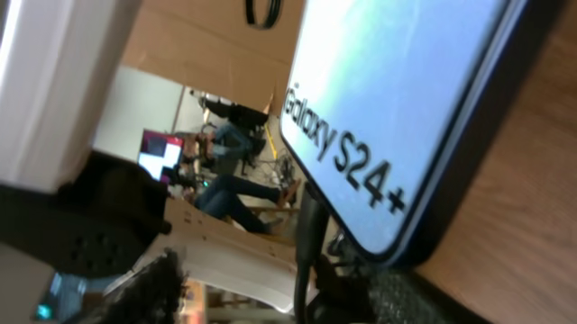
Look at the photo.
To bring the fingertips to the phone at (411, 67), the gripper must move 2.0 cm to the right, 6.5 cm up and 2.4 cm back.
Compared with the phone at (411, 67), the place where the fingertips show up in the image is lower.
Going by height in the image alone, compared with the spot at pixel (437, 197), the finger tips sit lower.
